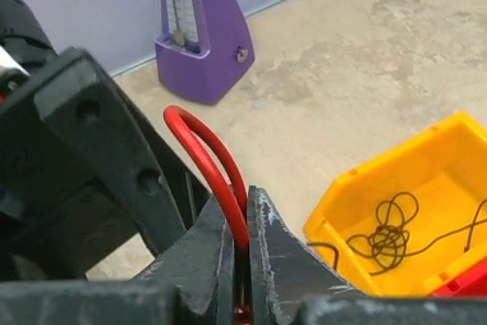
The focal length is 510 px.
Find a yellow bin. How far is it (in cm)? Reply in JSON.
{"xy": [451, 169], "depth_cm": 50.2}
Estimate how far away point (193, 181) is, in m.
0.214
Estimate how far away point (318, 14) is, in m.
0.709
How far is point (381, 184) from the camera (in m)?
0.462
